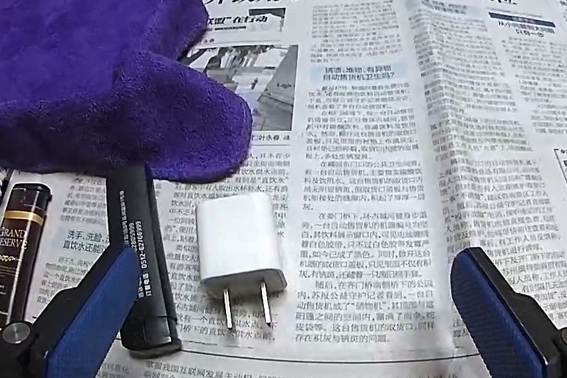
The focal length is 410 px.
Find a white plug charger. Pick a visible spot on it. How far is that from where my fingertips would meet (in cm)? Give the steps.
Where the fingertips would meet: at (297, 250), depth ≈ 12.9 cm
White plug charger: at (240, 258), depth ≈ 12.3 cm
Forward = object depth - fingertip depth = 12.3 - 12.9 = -0.6 cm
Right of the fingertips ≈ -1.8 cm
Down from the fingertips ≈ 0.1 cm
Total distance = √(forward² + right² + down²) = √((-0.6)² + (-1.8)² + 0.1²) = 1.9 cm
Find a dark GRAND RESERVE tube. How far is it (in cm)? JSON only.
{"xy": [26, 210], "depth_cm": 15.7}
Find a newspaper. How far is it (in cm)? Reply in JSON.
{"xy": [439, 99], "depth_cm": 18.5}
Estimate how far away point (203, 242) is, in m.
0.128
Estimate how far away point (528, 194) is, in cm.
15.0
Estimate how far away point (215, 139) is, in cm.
17.4
